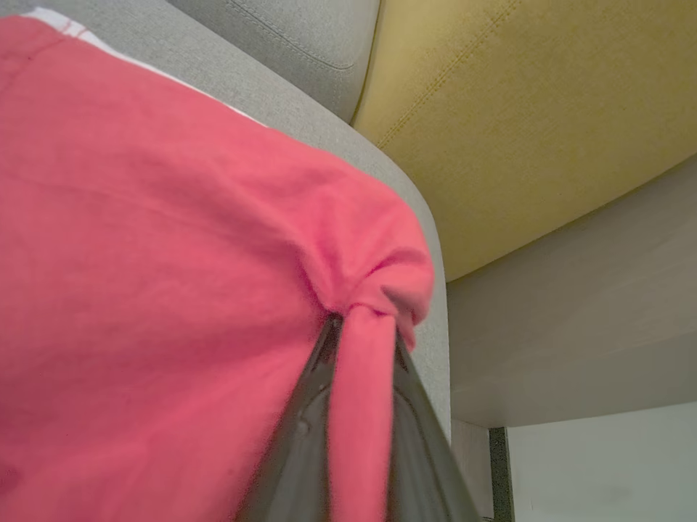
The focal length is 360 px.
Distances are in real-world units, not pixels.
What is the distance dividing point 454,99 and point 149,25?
27.9 centimetres

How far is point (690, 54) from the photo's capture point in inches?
12.38

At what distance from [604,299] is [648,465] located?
12.20 inches

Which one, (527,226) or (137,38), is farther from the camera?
(527,226)

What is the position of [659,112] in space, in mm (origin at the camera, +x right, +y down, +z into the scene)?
(310, -149, 353)

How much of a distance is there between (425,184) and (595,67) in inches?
7.94

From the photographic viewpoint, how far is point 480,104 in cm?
37.7

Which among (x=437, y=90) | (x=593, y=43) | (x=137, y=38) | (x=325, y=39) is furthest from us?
(x=325, y=39)

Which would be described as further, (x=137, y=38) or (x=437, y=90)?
(x=437, y=90)

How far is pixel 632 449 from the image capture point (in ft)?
1.743

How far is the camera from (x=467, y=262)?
1.854ft

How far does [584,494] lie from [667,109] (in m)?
0.590

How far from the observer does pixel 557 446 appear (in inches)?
24.62

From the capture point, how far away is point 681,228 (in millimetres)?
396

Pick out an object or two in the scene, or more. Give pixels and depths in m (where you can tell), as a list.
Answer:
- red garment (107, 254)
- yellow cushion (542, 109): 0.366 m

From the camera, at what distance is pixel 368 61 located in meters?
0.531

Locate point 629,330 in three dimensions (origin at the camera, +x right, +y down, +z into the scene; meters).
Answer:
(0.330, 0.081, 0.403)

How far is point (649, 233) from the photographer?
42.1cm
